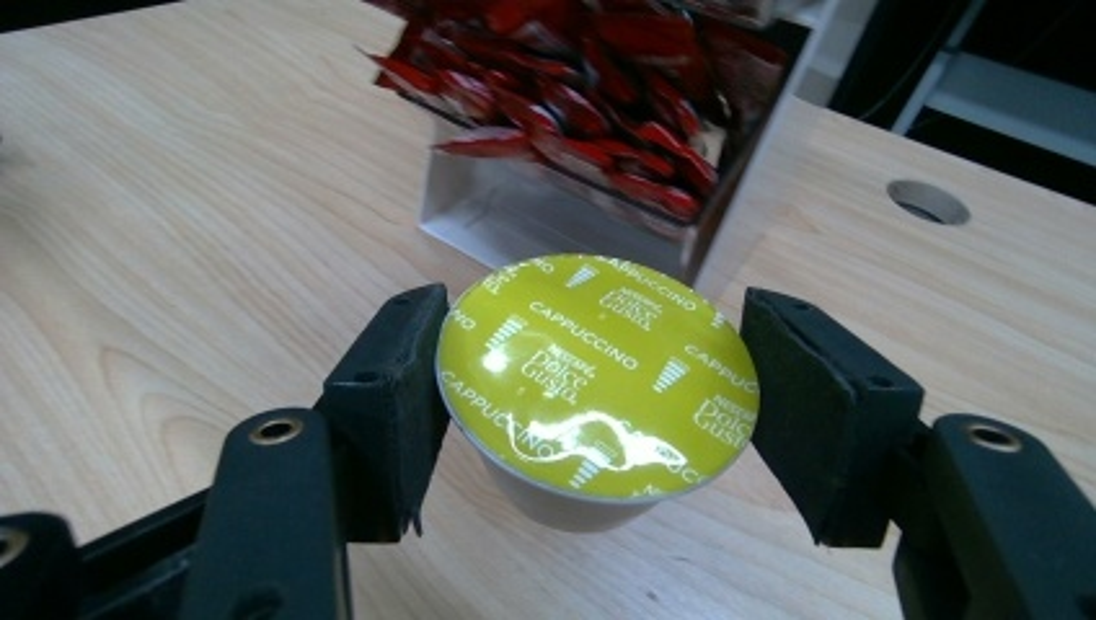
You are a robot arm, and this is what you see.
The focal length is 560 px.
[request] Hey, how wide's the yellow-green patterned foil lid at 598,378?
[A] 0.086 meters
[B] 0.050 meters
[reply] [B] 0.050 meters
